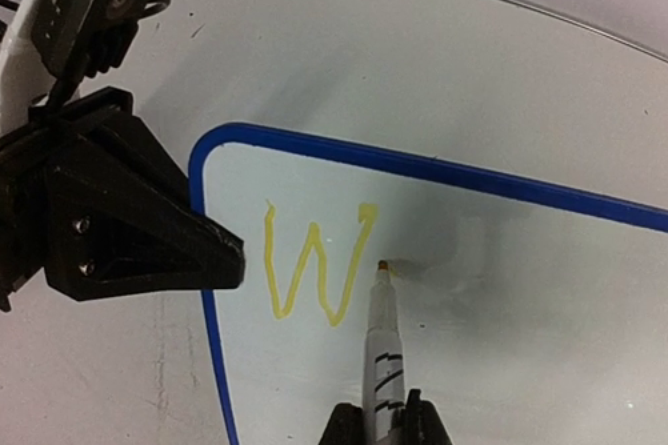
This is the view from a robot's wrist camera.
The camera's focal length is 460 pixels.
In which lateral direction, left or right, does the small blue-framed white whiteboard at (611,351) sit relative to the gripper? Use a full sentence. With respect to the fingers, the small blue-framed white whiteboard at (611,351) is located on the right.
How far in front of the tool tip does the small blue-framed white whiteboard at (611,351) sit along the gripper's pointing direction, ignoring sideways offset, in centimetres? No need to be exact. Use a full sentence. To be level with the small blue-framed white whiteboard at (611,351), the gripper must still advance 4 centimetres.
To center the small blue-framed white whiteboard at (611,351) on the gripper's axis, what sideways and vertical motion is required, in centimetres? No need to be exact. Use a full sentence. In gripper coordinates, pointing the fingers straight at the small blue-framed white whiteboard at (611,351) calls for a shift of 8 centimetres right and 3 centimetres down.
